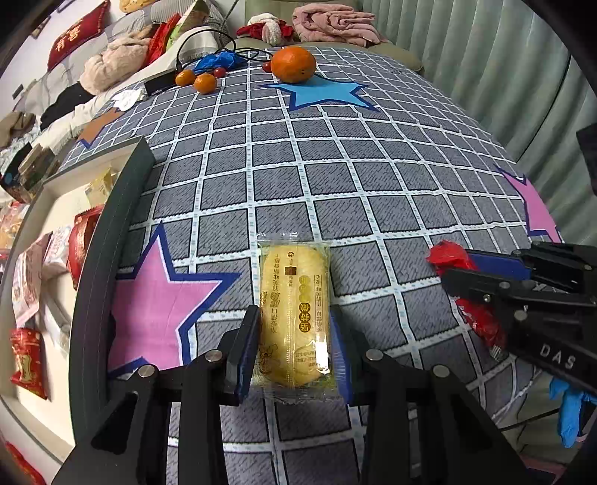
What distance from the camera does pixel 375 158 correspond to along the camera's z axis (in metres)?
0.189

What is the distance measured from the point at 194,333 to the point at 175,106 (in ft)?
1.071

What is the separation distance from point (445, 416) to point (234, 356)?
0.247ft

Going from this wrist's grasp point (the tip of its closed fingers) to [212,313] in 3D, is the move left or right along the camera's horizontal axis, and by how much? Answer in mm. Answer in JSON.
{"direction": "left", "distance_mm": 47}

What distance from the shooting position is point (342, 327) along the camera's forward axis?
0.319 feet

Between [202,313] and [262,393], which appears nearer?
[262,393]

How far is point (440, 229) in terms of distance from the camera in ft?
0.513

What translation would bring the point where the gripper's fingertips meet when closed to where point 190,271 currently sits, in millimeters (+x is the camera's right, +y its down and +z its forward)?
(-67, -24, 9)

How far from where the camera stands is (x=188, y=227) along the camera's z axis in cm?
15.5

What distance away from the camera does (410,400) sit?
0.062m

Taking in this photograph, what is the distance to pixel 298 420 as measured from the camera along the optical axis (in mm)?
95

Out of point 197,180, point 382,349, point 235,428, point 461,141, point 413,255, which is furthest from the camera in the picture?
point 461,141

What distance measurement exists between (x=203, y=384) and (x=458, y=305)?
15.6 centimetres

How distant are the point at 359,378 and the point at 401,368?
16 millimetres

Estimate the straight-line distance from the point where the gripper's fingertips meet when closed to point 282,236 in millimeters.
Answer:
52

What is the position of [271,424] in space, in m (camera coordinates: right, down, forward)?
(-0.011, 0.087, 0.094)

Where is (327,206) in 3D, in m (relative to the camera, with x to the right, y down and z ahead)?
(0.025, -0.035, 0.163)

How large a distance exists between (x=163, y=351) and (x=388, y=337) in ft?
0.439

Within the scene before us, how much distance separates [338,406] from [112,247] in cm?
18.0

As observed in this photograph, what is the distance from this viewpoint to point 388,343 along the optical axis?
0.117 metres

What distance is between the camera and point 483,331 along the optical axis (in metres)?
0.109

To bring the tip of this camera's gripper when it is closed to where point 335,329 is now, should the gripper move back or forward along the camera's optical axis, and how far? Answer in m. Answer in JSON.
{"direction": "back", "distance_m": 0.035}

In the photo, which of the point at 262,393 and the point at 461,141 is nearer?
the point at 262,393

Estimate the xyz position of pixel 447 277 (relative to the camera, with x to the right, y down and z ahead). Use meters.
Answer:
(0.098, 0.015, 0.121)

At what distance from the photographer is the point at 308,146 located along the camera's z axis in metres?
0.197

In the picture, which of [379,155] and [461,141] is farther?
[461,141]

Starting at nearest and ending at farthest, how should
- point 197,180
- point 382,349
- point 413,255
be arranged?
point 382,349, point 413,255, point 197,180
